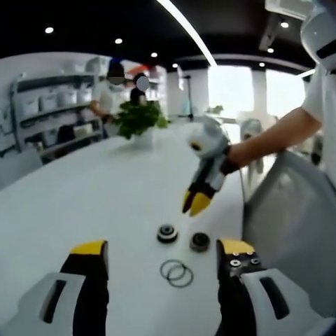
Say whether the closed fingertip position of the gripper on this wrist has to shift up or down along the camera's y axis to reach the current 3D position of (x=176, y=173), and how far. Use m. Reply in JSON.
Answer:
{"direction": "up", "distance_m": 0.039}

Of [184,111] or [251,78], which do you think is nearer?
[184,111]

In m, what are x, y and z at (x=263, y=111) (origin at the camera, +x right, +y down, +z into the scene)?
(3.187, -1.893, 3.944)

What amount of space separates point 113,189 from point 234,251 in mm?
469

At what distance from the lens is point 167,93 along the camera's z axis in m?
4.69

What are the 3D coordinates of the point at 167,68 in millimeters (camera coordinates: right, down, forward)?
(40, -3592, 4551)

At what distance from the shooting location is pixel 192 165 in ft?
2.08

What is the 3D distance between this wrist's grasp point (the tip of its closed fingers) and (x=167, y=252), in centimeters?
17.7

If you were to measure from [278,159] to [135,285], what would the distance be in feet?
1.32

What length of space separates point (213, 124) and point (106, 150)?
0.85m

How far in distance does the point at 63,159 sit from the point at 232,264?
3.631 feet

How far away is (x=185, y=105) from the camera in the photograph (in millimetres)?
2157

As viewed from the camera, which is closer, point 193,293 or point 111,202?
point 193,293

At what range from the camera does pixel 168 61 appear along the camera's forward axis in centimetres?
412.2

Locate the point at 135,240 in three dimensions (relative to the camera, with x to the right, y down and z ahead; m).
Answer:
(-0.067, 0.155, 0.287)

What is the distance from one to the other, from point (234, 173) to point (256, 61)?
5.33m

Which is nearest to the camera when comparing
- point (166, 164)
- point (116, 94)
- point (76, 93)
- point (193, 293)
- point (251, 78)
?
point (193, 293)

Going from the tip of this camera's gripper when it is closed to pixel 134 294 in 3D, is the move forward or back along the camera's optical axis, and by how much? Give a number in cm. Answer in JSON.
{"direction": "forward", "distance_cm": 5.9}

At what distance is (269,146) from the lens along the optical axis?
29.2cm

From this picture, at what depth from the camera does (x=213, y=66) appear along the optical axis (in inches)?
162.16

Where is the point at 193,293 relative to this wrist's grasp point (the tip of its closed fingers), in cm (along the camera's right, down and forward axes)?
(4.8, 13.8, 5.9)

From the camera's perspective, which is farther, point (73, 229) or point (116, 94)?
point (116, 94)

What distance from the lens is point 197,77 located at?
14.826 feet

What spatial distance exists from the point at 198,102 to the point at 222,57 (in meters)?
1.90

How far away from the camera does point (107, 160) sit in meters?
0.77

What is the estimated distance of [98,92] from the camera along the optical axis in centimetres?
136.0

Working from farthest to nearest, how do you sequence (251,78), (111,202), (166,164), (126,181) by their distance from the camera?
(251,78), (166,164), (126,181), (111,202)
